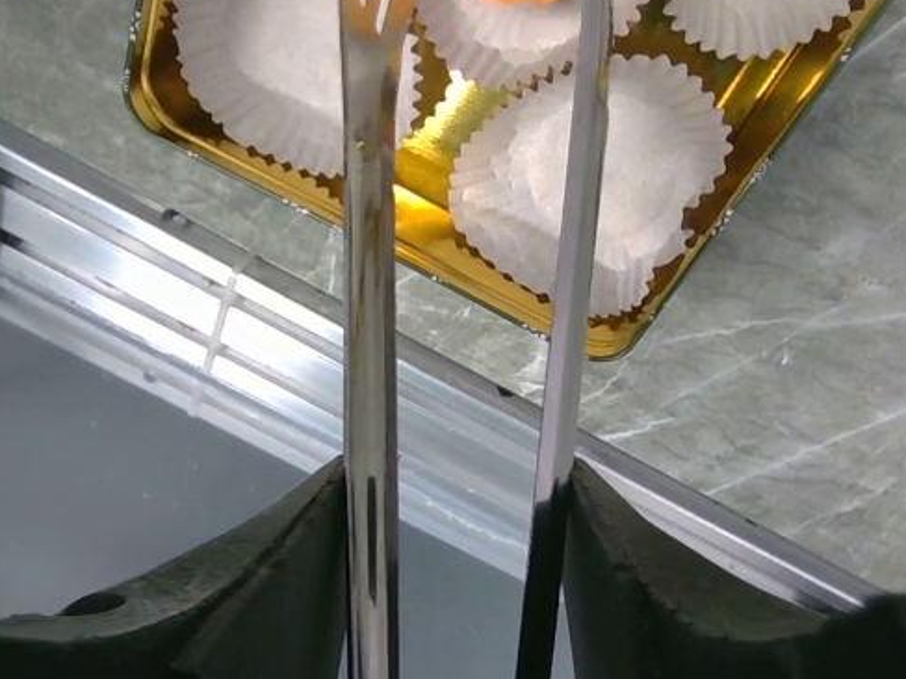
Q1. To slip past the paper cup located at 665,151 without contact, should the gripper travel along the right or left part of the frame?
A1. Left

Q2. Would you need to subtract from the tray located at 763,95's x-coordinate to reach the centre's x?
A2. Yes

Q3. Which direction, right or left, in the camera's frame, would you tell someone to slide the gripper so it sits level with the paper cup located at 665,151 side to side?
A3. Right

Q4. To look directly at the tray located at 763,95, should a person facing the camera head-on turn left or right?
A4. Left

